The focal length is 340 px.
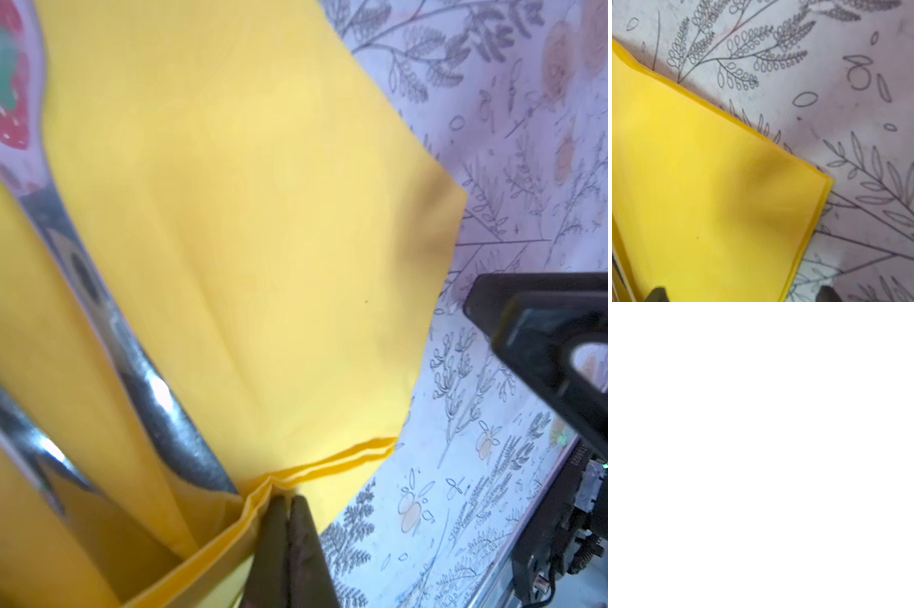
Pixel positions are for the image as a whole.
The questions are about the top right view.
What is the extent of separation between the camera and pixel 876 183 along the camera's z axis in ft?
0.303

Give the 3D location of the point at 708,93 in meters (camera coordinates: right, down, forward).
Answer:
(-0.020, -0.020, 0.120)

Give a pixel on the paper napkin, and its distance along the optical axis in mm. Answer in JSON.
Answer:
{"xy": [693, 196], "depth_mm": 129}

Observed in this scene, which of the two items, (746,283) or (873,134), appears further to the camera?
(746,283)

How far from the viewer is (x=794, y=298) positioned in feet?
0.378

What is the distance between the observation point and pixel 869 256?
9.8 centimetres

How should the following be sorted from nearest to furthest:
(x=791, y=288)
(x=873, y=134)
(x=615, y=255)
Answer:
(x=873, y=134) < (x=791, y=288) < (x=615, y=255)

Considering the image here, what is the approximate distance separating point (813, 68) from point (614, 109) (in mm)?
97

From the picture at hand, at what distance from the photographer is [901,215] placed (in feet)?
0.296

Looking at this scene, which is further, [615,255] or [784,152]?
[615,255]

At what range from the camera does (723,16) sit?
109mm

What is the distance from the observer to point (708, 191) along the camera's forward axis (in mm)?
124

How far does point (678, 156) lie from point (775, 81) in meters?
0.050

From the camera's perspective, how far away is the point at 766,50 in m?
0.103

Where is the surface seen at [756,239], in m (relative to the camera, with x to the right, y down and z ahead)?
(-0.003, 0.027, 0.117)

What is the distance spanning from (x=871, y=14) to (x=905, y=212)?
0.047 metres

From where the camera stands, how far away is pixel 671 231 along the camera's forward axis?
0.458 ft
